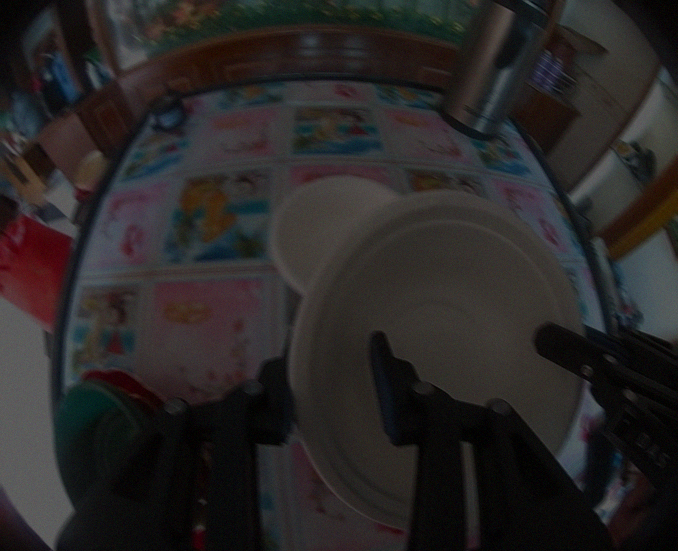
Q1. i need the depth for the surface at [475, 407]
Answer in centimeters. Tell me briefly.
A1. 7.0 centimetres or so.

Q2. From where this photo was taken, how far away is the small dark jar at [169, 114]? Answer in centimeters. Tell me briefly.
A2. 29.7 centimetres.

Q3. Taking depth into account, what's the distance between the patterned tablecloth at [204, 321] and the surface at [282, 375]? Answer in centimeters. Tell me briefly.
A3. It's about 16.6 centimetres.

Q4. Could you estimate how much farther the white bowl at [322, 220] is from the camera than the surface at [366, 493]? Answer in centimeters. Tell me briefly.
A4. 16.9 centimetres, approximately.

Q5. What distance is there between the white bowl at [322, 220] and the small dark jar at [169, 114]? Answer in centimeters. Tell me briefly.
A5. About 33.6 centimetres apart.

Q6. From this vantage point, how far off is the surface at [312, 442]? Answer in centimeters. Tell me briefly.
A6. Depth: 8.1 centimetres.

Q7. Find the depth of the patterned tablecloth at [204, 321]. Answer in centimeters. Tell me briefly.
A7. The depth is 21.6 centimetres.

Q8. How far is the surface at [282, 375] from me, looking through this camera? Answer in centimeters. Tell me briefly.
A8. It's about 8.6 centimetres away.

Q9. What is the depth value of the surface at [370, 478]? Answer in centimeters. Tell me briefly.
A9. The surface at [370, 478] sits about 8.4 centimetres away.

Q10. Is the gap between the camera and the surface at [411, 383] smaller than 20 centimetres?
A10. Yep.

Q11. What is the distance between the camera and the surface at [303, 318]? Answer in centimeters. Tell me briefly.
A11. It's roughly 9.3 centimetres from the lens.

